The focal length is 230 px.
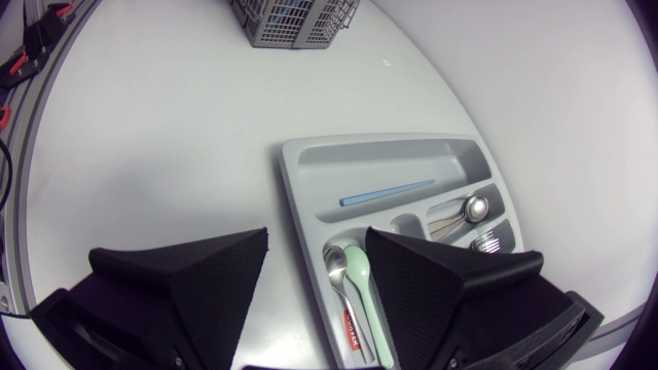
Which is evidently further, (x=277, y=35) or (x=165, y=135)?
(x=277, y=35)

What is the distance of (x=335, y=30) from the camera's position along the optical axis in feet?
1.088

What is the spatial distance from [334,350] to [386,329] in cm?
6.7

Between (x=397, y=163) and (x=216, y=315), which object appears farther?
(x=397, y=163)

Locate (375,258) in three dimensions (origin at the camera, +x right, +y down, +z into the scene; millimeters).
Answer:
(25, 38, 98)

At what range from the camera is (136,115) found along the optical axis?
0.606 ft

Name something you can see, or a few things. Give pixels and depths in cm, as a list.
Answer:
- drawer organizer [291, 177]: 19.4 cm
- green spoon [367, 298]: 19.9 cm

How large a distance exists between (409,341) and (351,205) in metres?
0.180

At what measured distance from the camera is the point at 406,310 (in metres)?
0.070

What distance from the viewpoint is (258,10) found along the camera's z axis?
0.250m

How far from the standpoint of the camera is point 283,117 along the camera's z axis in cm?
26.2

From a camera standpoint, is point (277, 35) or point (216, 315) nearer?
point (216, 315)

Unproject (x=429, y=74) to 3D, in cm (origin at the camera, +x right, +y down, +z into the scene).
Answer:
(29.7, -26.8, 54.5)

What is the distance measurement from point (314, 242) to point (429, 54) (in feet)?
2.338

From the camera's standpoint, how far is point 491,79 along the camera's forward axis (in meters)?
0.472

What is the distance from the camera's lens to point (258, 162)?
223 millimetres

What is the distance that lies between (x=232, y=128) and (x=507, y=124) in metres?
0.644

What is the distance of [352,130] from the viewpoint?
0.987 feet
